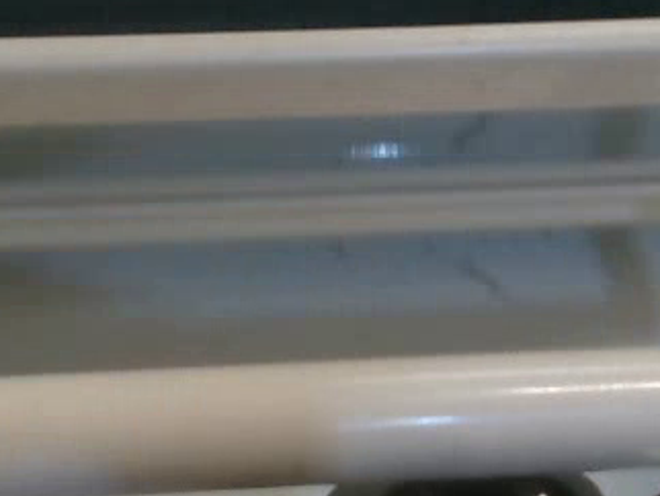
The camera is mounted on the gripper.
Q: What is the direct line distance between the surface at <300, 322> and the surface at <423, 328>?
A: 4.5 cm
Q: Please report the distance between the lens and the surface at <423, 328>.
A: 45.6 cm
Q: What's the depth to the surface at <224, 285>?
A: 45.6 cm
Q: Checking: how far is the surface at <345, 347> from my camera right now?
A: 44.6 cm
